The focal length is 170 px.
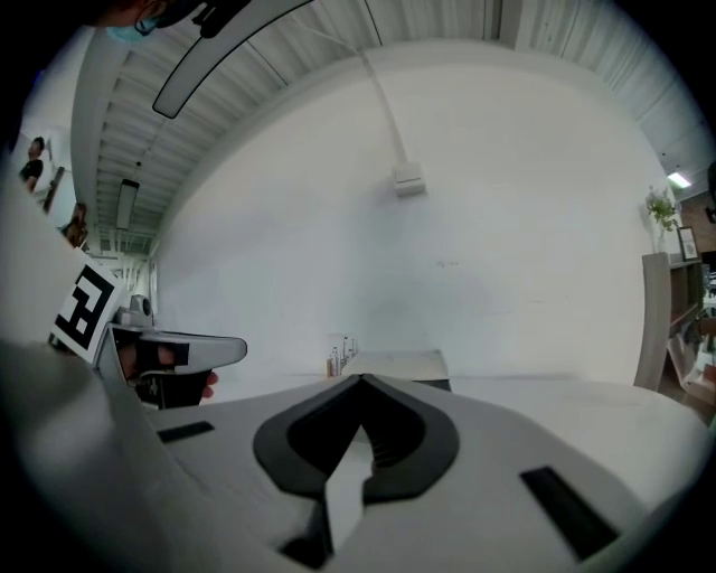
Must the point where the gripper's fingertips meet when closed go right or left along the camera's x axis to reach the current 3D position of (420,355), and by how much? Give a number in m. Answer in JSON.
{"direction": "right", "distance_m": 0.166}

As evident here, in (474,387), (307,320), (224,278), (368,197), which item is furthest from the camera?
(224,278)

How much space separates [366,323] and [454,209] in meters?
0.415

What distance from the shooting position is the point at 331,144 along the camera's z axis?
536 millimetres

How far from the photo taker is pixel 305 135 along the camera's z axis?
0.579m

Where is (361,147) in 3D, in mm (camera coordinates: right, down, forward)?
(6, -507, 498)

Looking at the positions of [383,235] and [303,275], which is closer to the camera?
[383,235]

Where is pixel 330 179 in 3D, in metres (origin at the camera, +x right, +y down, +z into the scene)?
(-0.105, -0.391, 0.535)

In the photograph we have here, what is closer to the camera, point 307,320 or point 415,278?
point 415,278

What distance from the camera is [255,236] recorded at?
2.130 feet

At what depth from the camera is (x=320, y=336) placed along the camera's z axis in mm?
541

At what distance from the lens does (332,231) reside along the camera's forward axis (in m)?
0.529

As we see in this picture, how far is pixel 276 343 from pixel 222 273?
509 mm

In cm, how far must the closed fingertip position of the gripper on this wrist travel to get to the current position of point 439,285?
39.4

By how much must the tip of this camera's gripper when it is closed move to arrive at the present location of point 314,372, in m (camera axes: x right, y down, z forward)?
(-0.152, 0.236, 0.440)

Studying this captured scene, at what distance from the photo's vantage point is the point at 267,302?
61.9 centimetres

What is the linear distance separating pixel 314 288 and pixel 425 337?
37.3 centimetres

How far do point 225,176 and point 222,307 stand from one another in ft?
2.702

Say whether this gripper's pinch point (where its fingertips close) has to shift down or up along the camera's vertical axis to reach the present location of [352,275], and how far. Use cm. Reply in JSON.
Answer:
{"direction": "up", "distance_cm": 9.4}

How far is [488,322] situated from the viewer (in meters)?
0.384

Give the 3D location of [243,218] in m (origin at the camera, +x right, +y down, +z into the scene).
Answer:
(-0.562, -0.340, 0.685)

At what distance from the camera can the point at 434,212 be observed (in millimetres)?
430

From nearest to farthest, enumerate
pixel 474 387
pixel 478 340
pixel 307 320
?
pixel 474 387 < pixel 478 340 < pixel 307 320

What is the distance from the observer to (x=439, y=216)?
42.6cm

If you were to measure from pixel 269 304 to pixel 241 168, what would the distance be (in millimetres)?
827

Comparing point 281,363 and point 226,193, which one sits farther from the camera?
point 226,193

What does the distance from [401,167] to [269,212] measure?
54.4cm
